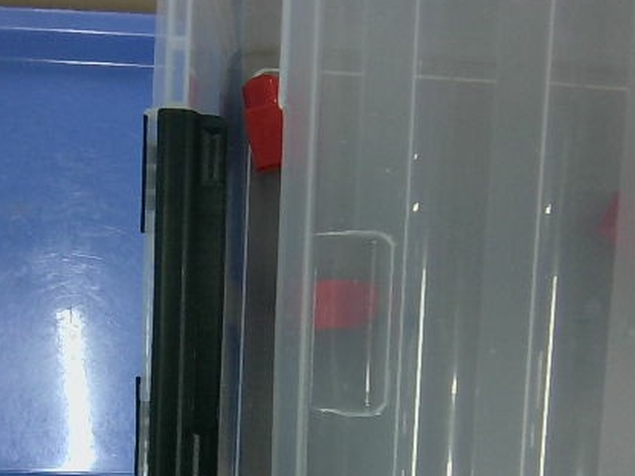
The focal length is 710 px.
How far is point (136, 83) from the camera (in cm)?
47.8
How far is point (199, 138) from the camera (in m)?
0.316
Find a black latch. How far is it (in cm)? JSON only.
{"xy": [188, 188], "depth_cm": 31.6}
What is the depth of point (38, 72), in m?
0.475
